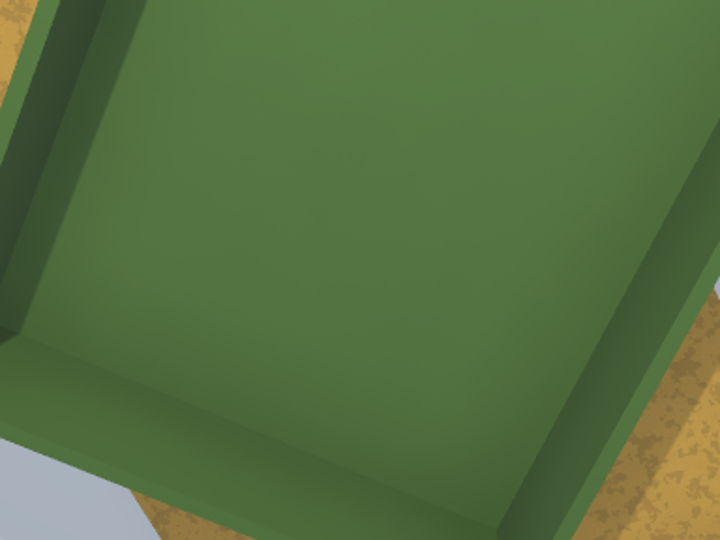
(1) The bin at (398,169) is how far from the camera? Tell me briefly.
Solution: 15.2 in.
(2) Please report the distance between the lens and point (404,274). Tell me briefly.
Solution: It's 15.7 in away.
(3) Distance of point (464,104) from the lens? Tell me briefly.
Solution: It's about 14.9 in away.
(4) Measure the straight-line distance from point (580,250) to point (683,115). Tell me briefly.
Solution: approx 2.1 in
